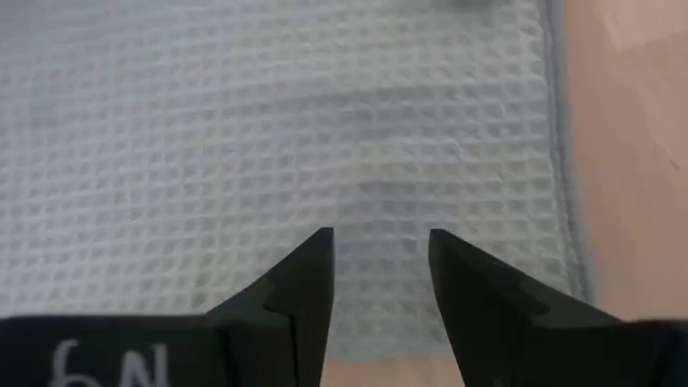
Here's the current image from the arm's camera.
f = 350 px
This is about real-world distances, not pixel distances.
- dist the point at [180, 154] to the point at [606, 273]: 0.16 meters
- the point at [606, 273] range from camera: 0.12 meters
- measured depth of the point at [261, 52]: 0.14 meters
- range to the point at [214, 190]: 0.13 meters
